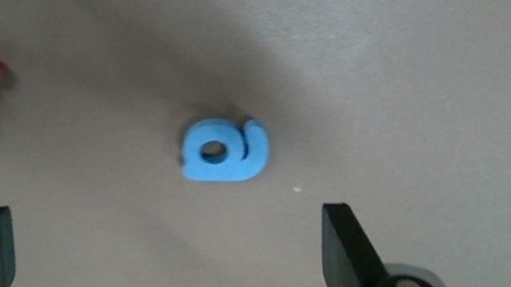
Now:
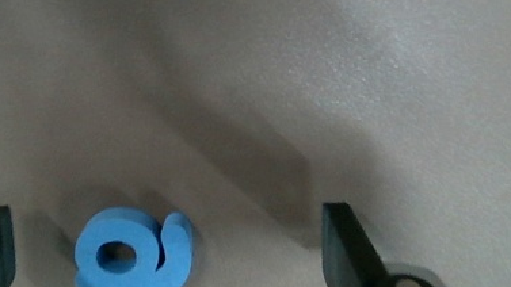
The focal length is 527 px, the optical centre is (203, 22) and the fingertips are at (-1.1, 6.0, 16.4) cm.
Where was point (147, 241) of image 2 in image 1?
[235, 139]
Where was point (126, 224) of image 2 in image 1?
[219, 128]
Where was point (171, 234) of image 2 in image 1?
[252, 134]
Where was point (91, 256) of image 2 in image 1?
[195, 152]
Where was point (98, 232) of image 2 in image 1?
[199, 135]
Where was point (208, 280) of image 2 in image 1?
[279, 166]
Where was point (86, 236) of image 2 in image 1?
[190, 138]
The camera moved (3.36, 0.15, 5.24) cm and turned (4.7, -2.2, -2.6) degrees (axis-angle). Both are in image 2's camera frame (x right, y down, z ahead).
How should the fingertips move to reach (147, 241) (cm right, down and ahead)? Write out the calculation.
In image 1: (235, 139)
Lens distortion: small
Corrected for the turn = (235, 139) rotated by (-4.7, 2.2, 2.6) degrees = (250, 188)
Parallax in x = 250 - 147 = 103 px
Pixels from centre = 250 - 203 = 47 px
Depth = (focal length · move right - pixels from centre · move ahead) / parallax = (527 · 3.36 - 47 · 5.24) / 103 = (1770.72 - 246.28) / 103 = 1524.44 / 103 = 14.8 cm
Right of the camera = (x - centre x) · depth / focal length = (147 - 203) · 14.8 / 527 = -1.6 cm
Down from the camera = (y - centre y) · depth / focal length = (241 - 22) · 14.8 / 527 = 6.2 cm
Offset = (right, down, depth) - fingertips = (-1.6, 6.2, 14.8) - (-1.1, 6.0, 16.4) = (-0.5, 0.2, -1.6) cm
Is that point where the fingertips would close? yes
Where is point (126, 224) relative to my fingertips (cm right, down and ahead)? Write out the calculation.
In image 1: (219, 128)
Lens distortion: small
Corrected for the turn = (219, 128) rotated by (-4.7, 2.2, 2.6) degrees = (234, 175)
Parallax in x = 234 - 126 = 108 px
Pixels from centre = 234 - 203 = 31 px
Depth = (focal length · move right - pixels from centre · move ahead) / parallax = (527 · 3.36 - 31 · 5.24) / 108 = (1770.72 - 162.44) / 108 = 1608.28 / 108 = 14.9 cm
Right of the camera = (x - centre x) · depth / focal length = (126 - 203) · 14.9 / 527 = -2.2 cm
Down from the camera = (y - centre y) · depth / focal length = (224 - 22) · 14.9 / 527 = 5.7 cm
Offset = (right, down, depth) - fingertips = (-2.2, 5.7, 14.9) - (-1.1, 6.0, 16.4) = (-1.1, -0.3, -1.5) cm
Is that point where the fingertips would close? yes
